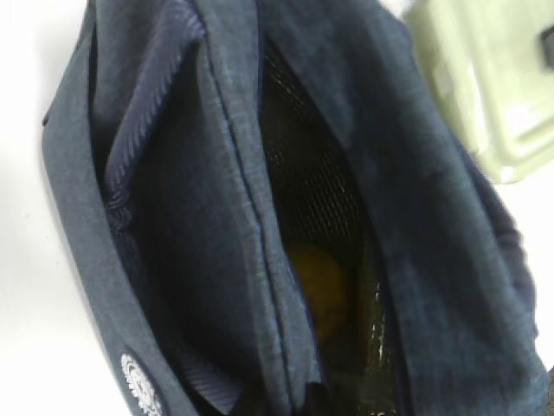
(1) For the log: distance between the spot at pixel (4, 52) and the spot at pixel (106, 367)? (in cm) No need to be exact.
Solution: 22
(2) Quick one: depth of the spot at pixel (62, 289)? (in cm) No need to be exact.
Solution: 28
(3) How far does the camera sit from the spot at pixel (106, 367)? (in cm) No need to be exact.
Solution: 28
